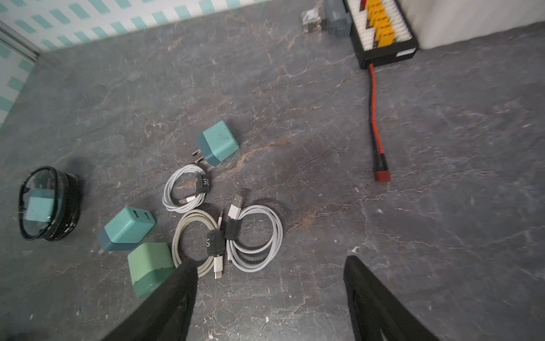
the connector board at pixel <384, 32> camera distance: 0.247 meters.
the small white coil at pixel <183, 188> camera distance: 0.271 meters.
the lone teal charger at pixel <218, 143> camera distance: 0.250 meters.
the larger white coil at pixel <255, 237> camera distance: 0.227 meters.
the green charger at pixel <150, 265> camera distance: 0.206 meters.
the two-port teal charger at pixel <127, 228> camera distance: 0.227 meters.
